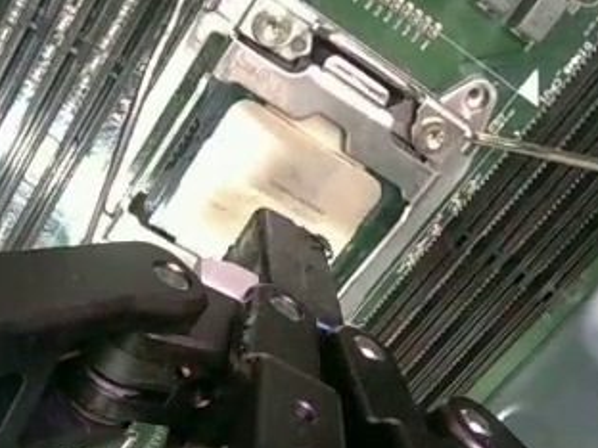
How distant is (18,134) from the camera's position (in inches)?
7.06

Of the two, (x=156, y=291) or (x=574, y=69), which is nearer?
(x=156, y=291)

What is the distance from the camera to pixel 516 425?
21.4cm

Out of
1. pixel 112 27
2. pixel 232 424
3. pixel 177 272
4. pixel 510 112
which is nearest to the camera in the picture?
pixel 232 424

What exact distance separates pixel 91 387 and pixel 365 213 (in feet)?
0.335

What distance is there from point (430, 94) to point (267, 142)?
1.61 inches

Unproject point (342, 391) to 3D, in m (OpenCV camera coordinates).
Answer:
(0.006, 0.026, 0.114)

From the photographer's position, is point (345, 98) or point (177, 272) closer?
point (177, 272)

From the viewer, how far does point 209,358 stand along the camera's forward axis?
11.0 centimetres

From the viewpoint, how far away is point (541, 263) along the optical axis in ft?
0.686

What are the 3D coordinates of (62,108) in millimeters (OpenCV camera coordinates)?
(-56, -27, 178)

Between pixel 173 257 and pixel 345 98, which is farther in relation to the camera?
pixel 345 98

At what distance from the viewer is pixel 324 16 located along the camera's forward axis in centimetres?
17.8

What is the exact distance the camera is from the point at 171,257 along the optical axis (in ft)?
0.382

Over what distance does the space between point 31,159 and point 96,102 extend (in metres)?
0.022

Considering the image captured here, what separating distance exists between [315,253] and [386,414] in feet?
0.183

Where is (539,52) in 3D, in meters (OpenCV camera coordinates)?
(0.056, -0.040, 0.188)

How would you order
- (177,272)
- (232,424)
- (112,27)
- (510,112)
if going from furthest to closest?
(510,112)
(112,27)
(177,272)
(232,424)

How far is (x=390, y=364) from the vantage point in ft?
0.414

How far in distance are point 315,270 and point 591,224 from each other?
0.093 metres

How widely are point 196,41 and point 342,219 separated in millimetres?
55

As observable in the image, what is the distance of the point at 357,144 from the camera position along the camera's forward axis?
183 mm

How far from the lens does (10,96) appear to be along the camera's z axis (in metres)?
0.175
